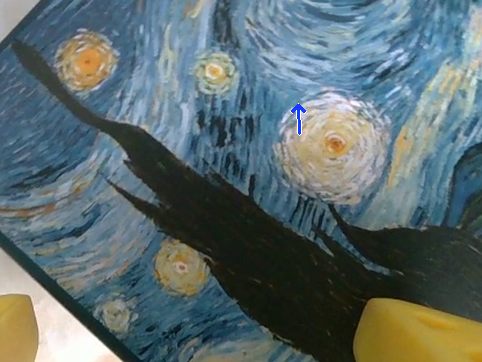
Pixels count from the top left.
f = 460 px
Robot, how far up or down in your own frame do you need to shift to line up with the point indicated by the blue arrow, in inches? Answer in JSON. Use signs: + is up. {"up_in": 1.5}
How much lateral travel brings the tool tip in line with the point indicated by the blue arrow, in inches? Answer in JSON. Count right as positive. {"right_in": 0.8}
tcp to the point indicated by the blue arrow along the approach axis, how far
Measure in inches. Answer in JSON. {"answer_in": 0.8}
